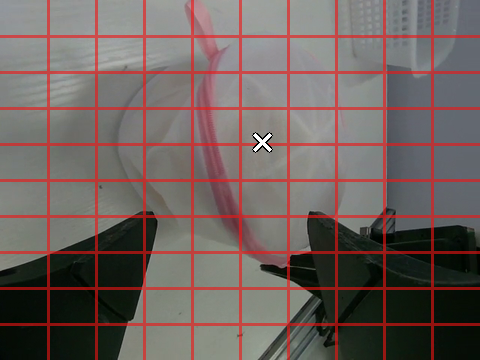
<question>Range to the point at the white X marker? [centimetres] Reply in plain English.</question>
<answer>Looks like 16.7 cm.</answer>
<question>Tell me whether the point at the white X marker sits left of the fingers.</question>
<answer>No</answer>
